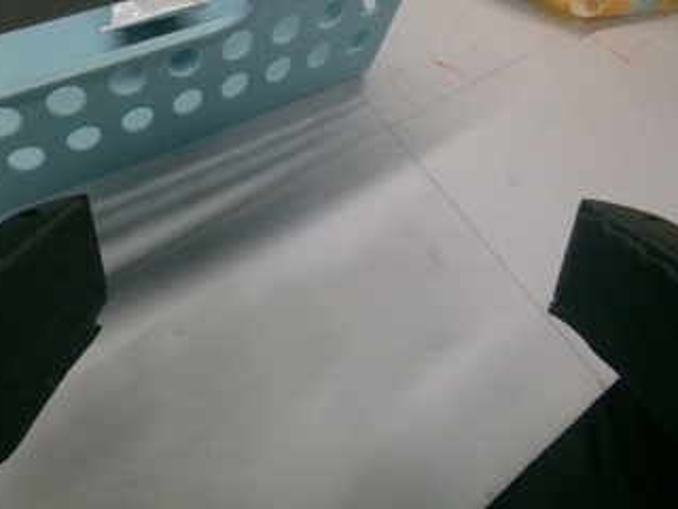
1. Distance from camera: which is greater, point (473,107) or point (60,278)?
Point (473,107).
2. What is the distance between the camera and point (609,149)? In mm, please.
Around 185 millimeters.
3. Based on this photo, what's the distance between point (609,149) and point (674,325)? In mm, please.
Around 141 millimeters.
4. How far away from the viewer does point (492,196) sit? In mm, please.
Around 165 millimeters.
5. Camera-to-point (539,41) range? In mm, please.
Around 202 millimeters.
6. depth from camera for point (674,325)
In mm, please.
Around 67 millimeters.
7. how about point (282,454), is it farther than 300 millimeters from the camera
Nope.
8. How far is point (492,196) located from point (60,278)? In mm, please.
Around 139 millimeters.
